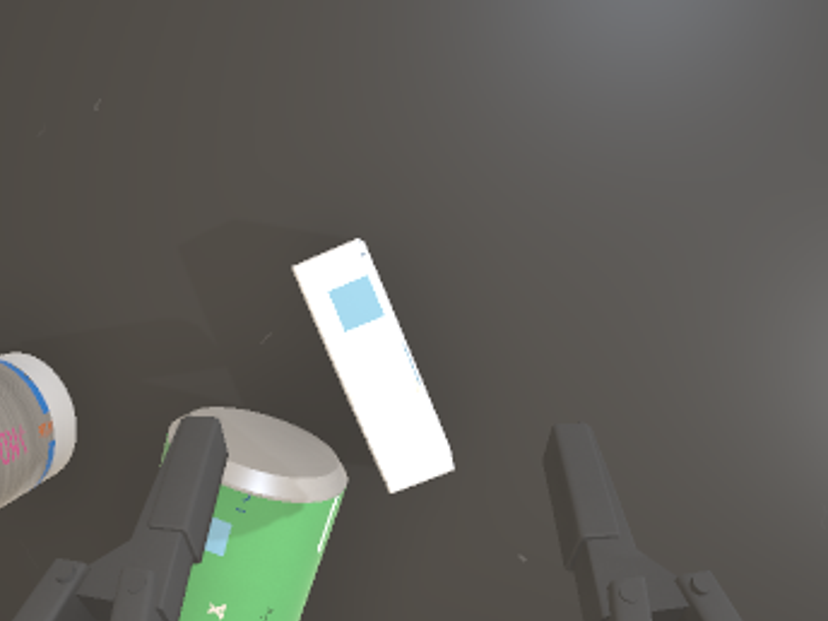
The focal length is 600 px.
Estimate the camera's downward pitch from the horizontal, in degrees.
85 deg
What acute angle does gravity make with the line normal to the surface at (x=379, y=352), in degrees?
0 deg
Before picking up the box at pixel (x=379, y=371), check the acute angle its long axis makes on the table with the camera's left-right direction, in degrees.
68 deg
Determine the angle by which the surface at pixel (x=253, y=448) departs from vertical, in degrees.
0 deg
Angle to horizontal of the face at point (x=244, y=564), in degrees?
18 deg
